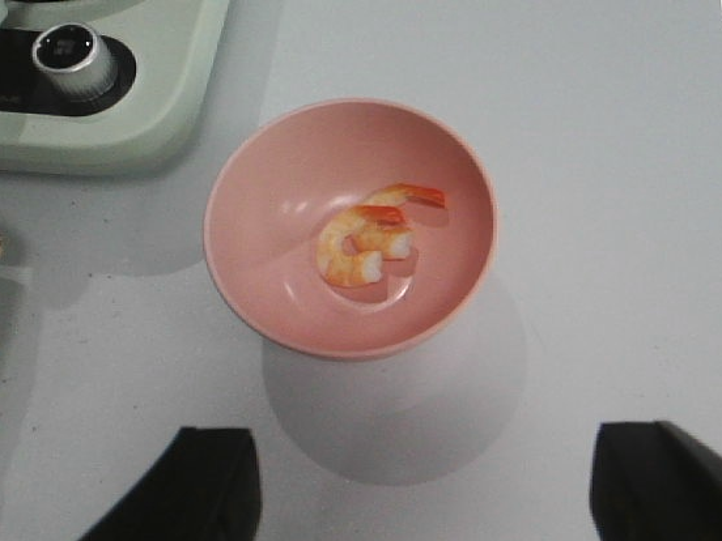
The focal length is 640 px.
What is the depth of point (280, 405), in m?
0.321
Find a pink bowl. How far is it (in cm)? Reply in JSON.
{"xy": [309, 163], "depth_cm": 33.3}
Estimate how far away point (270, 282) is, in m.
0.322
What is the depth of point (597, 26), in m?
0.412
